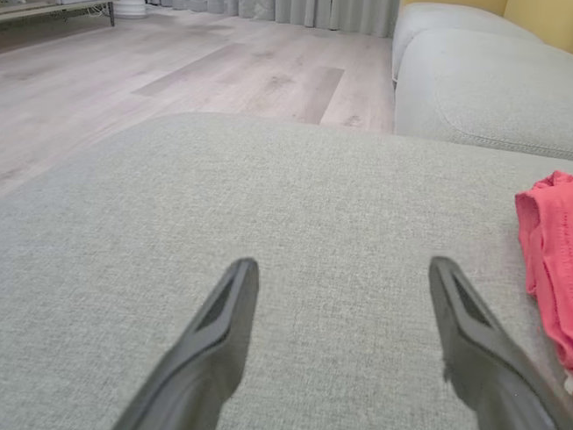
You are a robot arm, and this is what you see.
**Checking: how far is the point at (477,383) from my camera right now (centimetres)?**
Around 7.1 cm.

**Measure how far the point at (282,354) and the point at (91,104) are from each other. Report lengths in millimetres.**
Around 1592 mm.

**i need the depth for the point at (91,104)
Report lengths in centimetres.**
Around 157.5 cm.

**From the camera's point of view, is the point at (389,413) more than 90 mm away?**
Yes.

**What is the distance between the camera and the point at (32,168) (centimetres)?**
Around 115.1 cm.

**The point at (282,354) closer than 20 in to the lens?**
Yes.

